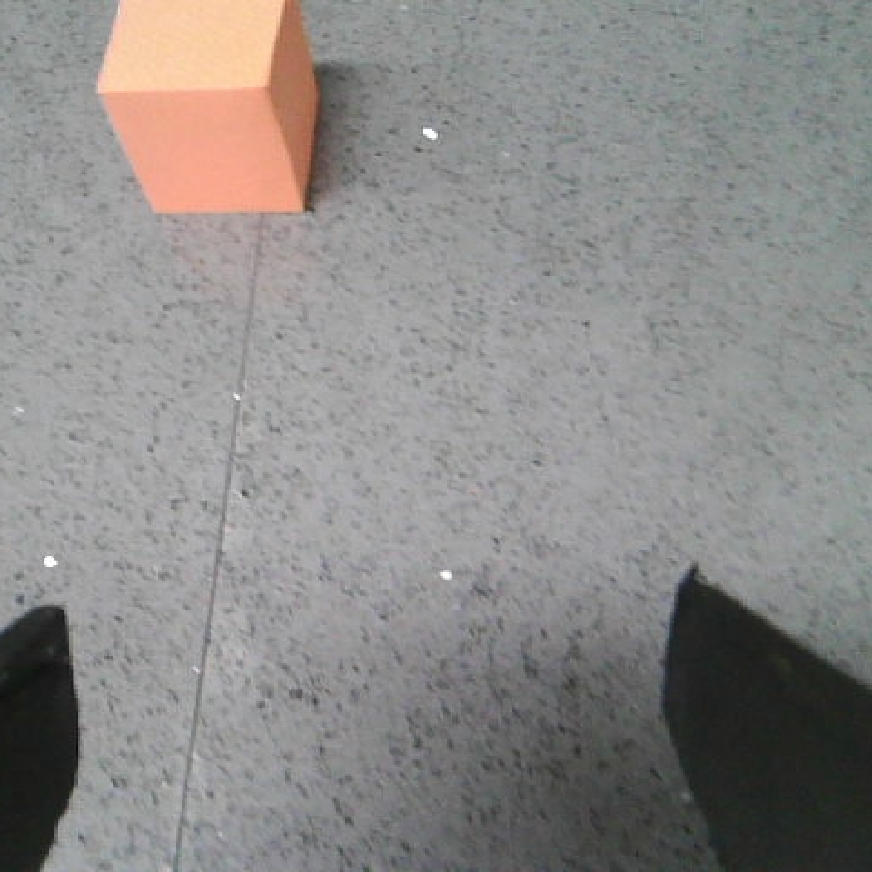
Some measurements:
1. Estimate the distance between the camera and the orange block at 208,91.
around 29.6cm
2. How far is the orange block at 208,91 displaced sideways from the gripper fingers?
left by 5.3cm
